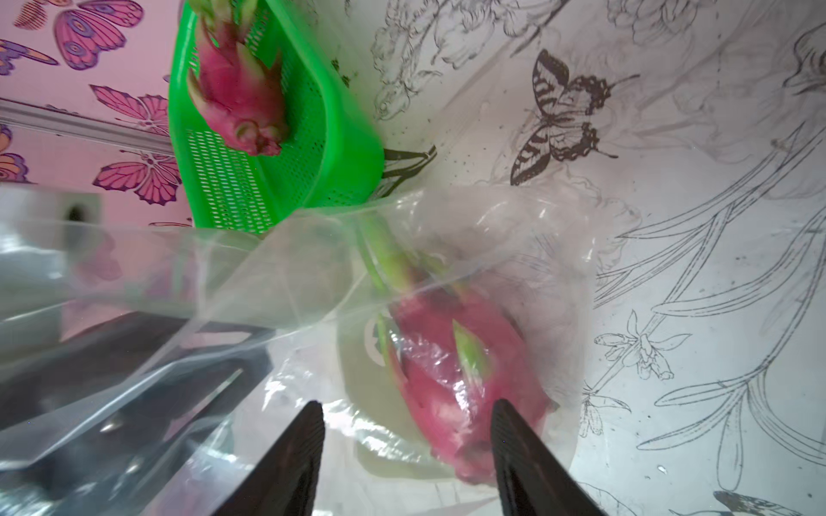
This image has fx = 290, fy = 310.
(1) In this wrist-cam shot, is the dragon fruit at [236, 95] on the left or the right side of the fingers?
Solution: Left
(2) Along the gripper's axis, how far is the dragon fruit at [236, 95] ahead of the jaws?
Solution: 12 in
